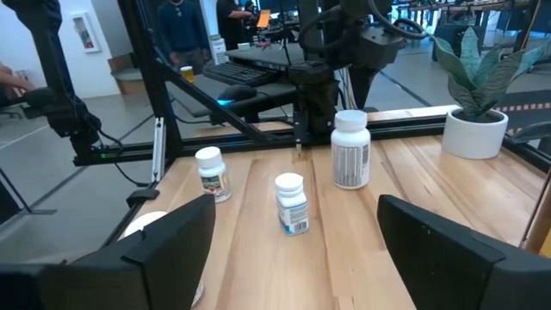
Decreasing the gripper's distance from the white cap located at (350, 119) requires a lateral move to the right.
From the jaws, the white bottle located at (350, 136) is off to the right as seen in the photo.
